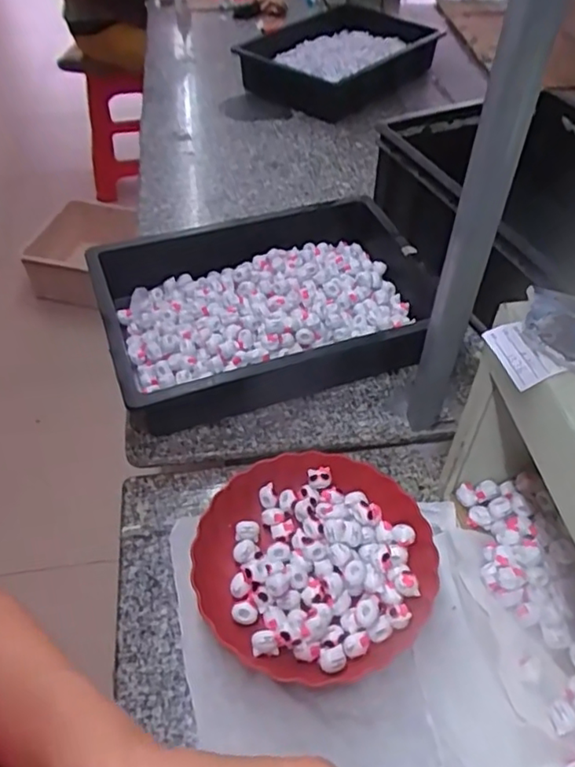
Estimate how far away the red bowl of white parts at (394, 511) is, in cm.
63.8
